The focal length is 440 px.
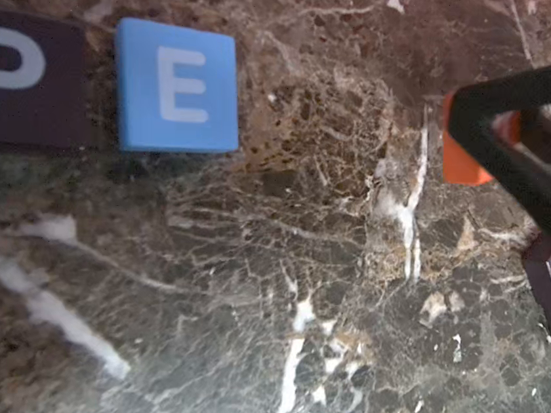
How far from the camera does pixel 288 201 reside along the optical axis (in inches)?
6.11

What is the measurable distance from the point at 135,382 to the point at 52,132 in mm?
67

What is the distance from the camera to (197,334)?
0.142 metres

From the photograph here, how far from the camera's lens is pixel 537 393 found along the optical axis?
0.739 ft

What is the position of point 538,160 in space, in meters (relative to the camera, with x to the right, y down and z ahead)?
(0.099, -0.016, 0.152)

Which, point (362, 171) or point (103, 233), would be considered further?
point (362, 171)

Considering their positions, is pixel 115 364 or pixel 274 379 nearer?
pixel 115 364

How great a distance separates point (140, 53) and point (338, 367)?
0.118m

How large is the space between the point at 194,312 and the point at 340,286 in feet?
0.178

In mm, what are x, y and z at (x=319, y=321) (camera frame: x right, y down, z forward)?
(17, 39, 161)

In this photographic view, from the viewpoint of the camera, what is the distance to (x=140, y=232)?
13.4 centimetres

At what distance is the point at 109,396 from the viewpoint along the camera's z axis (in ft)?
0.430

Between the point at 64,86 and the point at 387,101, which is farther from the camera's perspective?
the point at 387,101

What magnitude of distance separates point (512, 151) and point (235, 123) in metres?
0.083

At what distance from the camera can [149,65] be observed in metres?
0.120

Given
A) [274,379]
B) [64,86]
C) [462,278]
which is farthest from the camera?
[462,278]

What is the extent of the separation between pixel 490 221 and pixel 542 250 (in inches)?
1.47

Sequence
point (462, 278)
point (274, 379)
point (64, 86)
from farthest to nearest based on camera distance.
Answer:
point (462, 278) > point (274, 379) > point (64, 86)

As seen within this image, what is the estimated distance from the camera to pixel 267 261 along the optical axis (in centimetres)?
15.1

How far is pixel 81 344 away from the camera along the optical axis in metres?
0.128

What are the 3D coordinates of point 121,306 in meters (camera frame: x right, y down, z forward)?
(-0.041, 0.026, 0.132)

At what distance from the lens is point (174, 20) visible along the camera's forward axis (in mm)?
138

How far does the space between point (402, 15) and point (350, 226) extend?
86 mm
